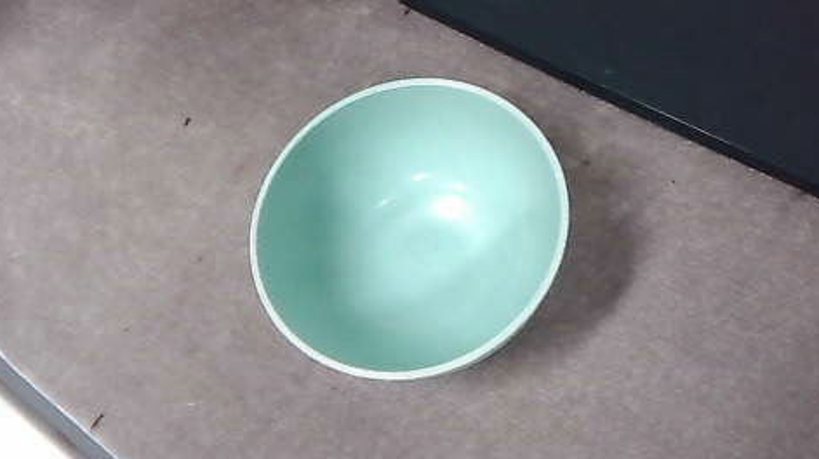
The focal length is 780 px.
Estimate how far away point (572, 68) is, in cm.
34.0
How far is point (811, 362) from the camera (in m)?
0.286
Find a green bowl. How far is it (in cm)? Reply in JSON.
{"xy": [412, 211], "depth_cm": 33.9}
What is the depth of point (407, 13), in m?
0.382
